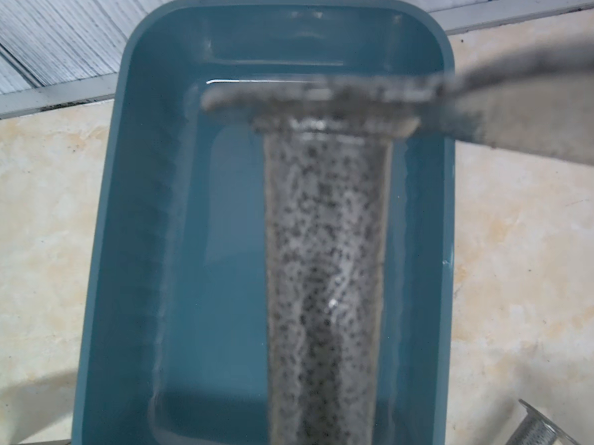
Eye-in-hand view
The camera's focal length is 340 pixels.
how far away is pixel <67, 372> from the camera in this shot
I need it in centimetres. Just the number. 30.9
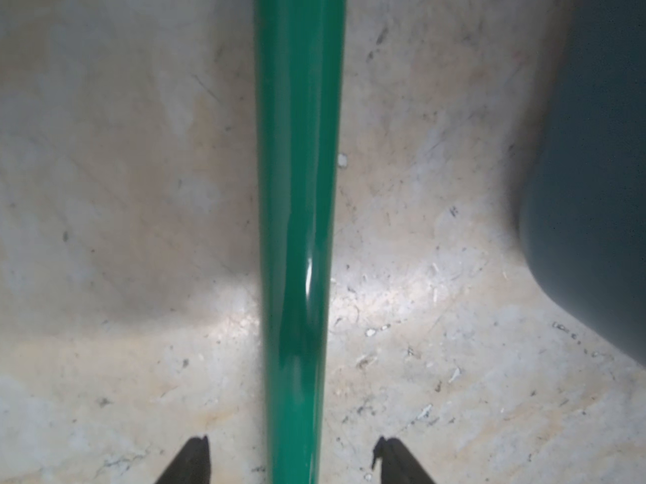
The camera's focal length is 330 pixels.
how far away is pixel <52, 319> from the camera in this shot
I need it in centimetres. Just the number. 10.0
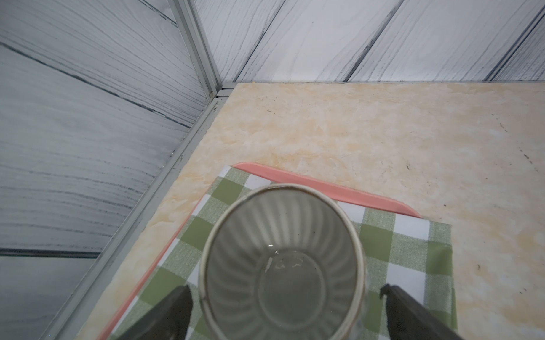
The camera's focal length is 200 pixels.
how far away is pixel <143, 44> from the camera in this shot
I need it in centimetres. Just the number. 30.9
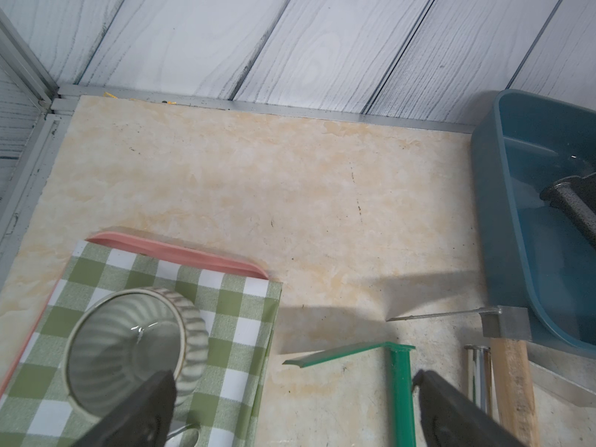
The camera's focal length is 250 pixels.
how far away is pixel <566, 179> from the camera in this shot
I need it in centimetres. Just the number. 36.1
